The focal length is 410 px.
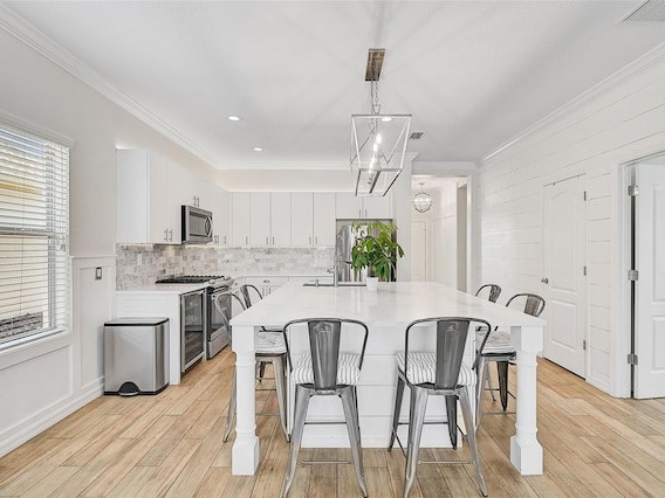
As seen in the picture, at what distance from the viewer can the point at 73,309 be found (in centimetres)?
320

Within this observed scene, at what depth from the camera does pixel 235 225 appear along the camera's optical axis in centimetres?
662

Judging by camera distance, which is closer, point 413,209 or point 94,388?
point 94,388

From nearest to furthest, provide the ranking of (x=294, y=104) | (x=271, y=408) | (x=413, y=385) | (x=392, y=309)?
(x=413, y=385)
(x=392, y=309)
(x=271, y=408)
(x=294, y=104)

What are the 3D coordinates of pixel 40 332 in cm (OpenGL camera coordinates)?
(-205, -59, -292)

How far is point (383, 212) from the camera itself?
6.55 meters

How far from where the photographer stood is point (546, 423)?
2930 mm

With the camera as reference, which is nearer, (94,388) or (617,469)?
(617,469)

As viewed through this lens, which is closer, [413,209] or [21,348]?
[21,348]

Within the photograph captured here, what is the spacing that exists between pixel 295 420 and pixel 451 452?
1081 mm

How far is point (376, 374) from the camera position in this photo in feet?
8.54

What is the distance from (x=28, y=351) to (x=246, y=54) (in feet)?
8.27

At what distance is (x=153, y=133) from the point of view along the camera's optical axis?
4.55 metres

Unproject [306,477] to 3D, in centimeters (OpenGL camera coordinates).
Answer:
(-14, -127, -227)

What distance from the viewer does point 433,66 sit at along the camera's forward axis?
3.19 m

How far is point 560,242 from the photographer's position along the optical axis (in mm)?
4354

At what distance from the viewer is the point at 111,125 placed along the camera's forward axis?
3.76 meters

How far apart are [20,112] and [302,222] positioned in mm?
4198

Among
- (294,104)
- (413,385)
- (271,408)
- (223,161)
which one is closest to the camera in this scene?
(413,385)

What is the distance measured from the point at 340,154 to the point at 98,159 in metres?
3.43

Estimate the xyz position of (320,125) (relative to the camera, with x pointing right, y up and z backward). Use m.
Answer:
(-0.14, 1.43, -4.74)

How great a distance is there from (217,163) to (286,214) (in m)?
1.41

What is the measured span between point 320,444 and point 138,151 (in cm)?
305
